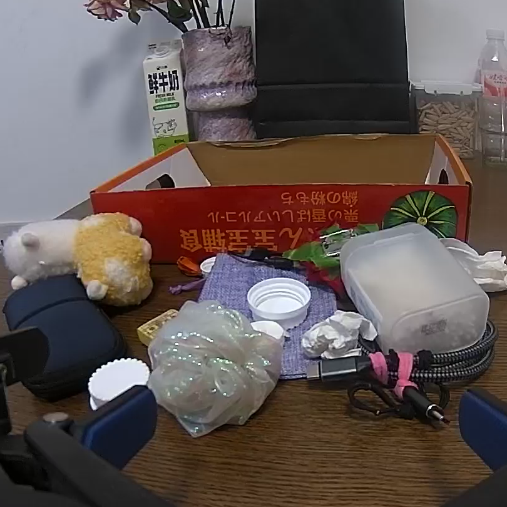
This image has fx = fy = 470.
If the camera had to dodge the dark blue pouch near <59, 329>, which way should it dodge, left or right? Right.
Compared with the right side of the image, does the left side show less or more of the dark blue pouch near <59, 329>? More.
